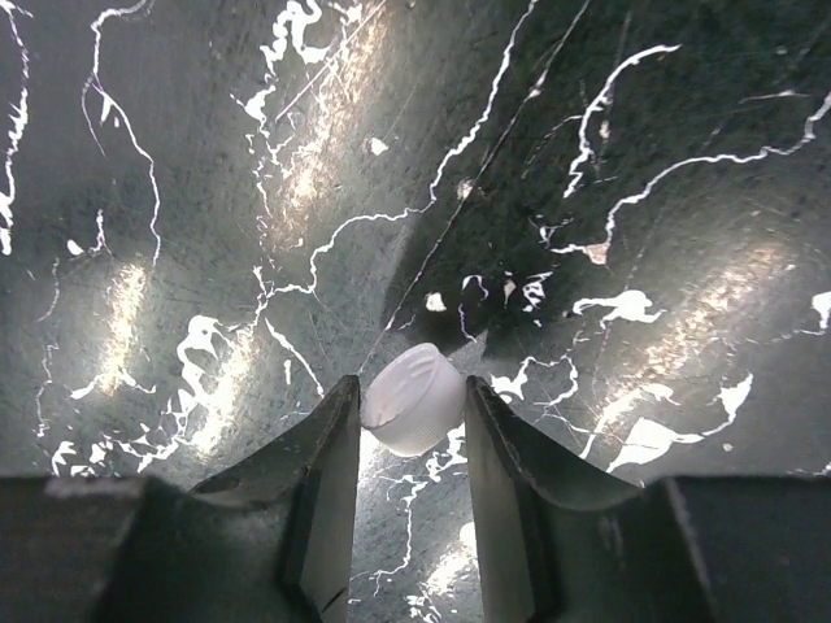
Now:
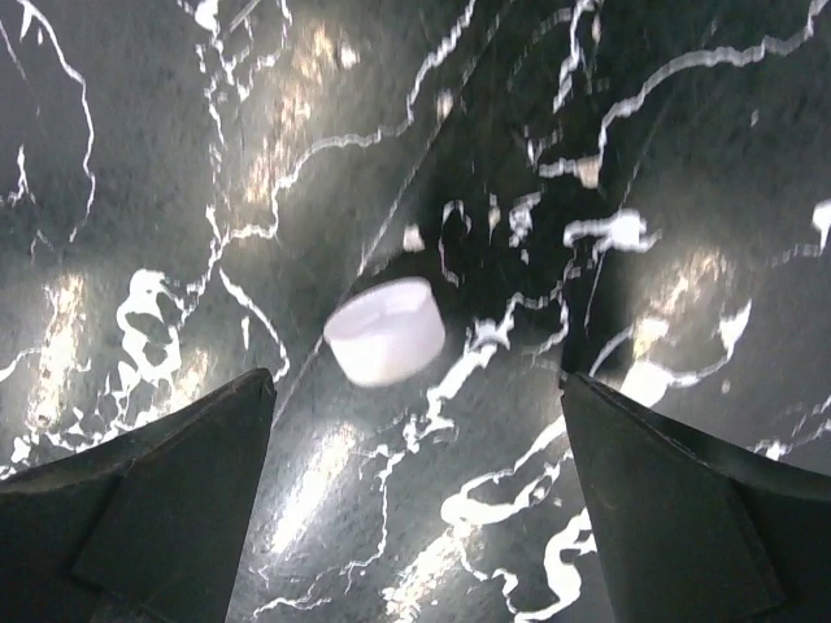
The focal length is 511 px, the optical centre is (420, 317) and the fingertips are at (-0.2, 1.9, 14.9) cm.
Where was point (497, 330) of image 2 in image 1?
[512, 382]
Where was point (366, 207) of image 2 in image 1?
[394, 272]
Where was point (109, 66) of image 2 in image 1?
[173, 147]
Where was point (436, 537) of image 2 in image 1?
[455, 556]
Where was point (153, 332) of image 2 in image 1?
[208, 366]
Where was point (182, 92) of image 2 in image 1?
[234, 170]
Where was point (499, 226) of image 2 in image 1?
[514, 294]
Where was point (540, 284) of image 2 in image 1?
[552, 346]
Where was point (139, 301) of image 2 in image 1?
[196, 340]
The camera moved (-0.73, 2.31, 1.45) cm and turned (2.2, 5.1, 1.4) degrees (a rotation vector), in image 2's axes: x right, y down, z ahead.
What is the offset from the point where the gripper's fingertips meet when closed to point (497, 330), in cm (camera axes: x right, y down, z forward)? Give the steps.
Match in image 1: (512, 382)
Lens distortion: small
With the camera's turn undone = (512, 382) rotated by (-2.2, -5.1, -1.4) degrees = (468, 399)
Disparity in y = 399 - 330 = 69 px
Pixels from centre = 399 - 317 = 82 px
Depth = (focal length × move down - pixels from centre × move ahead) / disparity = (511 × 2.31 - 82 × 1.45) / 69 = (1180.41 - 118.9) / 69 = 1061.51 / 69 = 15.4 cm
Right of the camera = (x - centre x) × depth / focal length = (497 - 420) × 15.4 / 511 = 2.3 cm
Down from the camera = (y - centre y) × depth / focal length = (330 - 317) × 15.4 / 511 = 0.4 cm
Offset = (right, down, depth) - fingertips = (2.3, 0.4, 15.4) - (-0.2, 1.9, 14.9) = (2.5, -1.5, 0.5) cm
Between the fingers? maybe
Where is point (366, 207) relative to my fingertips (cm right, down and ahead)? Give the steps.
Match in image 1: (394, 272)
Lens distortion: small
With the camera's turn undone = (394, 272) rotated by (-2.2, -5.1, -1.4) degrees = (347, 293)
Disparity in y = 293 - 207 = 86 px
Pixels from centre = 293 - 317 = -24 px
Depth = (focal length × move down - pixels from centre × move ahead) / disparity = (511 × 2.31 - (-24) × 1.45) / 86 = (1180.41 - (-34.8)) / 86 = 1215.21 / 86 = 14.1 cm
Right of the camera = (x - centre x) × depth / focal length = (366 - 420) × 14.1 / 511 = -1.5 cm
Down from the camera = (y - centre y) × depth / focal length = (207 - 317) × 14.1 / 511 = -3.0 cm
Offset = (right, down, depth) - fingertips = (-1.5, -3.0, 14.1) - (-0.2, 1.9, 14.9) = (-1.3, -4.9, -0.8) cm
Between the fingers? no
